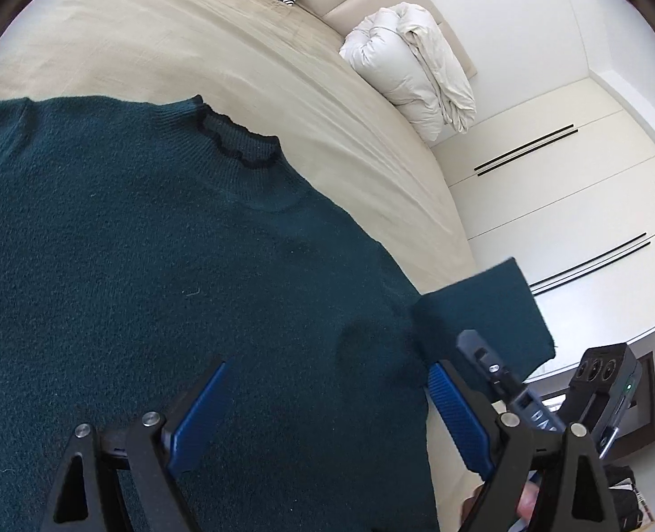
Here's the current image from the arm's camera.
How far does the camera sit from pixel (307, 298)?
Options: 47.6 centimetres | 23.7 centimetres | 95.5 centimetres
23.7 centimetres
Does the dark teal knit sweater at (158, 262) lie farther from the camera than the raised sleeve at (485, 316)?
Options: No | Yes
No
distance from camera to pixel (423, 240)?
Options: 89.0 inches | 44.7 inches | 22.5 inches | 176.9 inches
22.5 inches
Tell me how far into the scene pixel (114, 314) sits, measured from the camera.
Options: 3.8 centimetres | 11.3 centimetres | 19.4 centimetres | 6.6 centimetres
11.3 centimetres
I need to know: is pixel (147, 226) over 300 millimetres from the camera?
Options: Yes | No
No
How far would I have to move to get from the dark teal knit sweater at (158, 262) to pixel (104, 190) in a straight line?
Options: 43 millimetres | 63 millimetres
63 millimetres
